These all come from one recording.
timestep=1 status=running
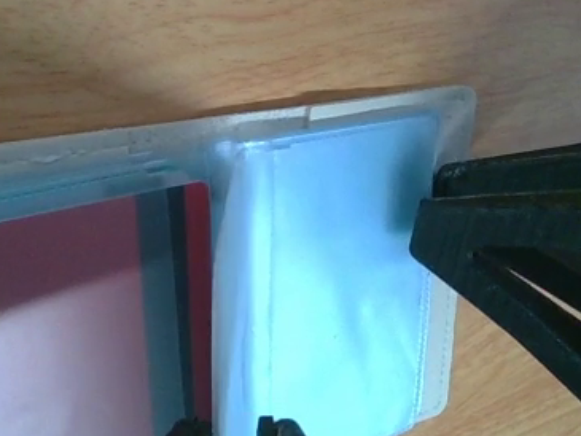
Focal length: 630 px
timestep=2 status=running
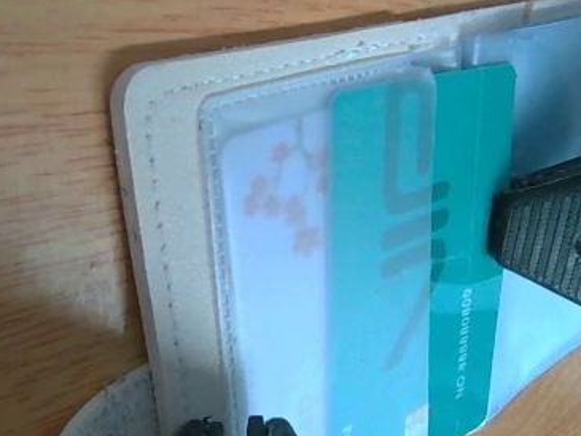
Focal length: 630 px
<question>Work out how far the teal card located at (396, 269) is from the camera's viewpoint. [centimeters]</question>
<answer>11.8</answer>
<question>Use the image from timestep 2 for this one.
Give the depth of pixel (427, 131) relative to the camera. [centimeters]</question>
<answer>11.5</answer>
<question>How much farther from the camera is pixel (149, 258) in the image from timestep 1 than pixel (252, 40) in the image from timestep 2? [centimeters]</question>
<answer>4.3</answer>
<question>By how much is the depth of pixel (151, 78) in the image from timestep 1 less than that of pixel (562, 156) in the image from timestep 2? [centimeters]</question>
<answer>3.7</answer>
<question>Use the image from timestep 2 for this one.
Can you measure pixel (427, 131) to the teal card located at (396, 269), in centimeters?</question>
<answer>2.6</answer>
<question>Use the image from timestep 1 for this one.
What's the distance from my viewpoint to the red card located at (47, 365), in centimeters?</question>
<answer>12.5</answer>
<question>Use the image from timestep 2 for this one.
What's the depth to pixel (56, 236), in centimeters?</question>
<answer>7.3</answer>
